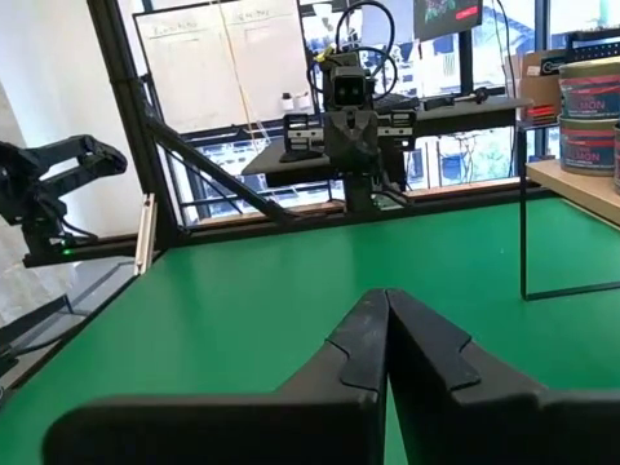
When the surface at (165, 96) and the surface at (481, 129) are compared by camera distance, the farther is the surface at (165, 96).
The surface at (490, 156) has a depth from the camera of 2802 millimeters.
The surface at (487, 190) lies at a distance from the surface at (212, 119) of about 3123 millimeters.
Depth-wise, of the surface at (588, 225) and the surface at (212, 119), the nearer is the surface at (588, 225).
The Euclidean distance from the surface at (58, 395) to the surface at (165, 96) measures 3549 millimeters.
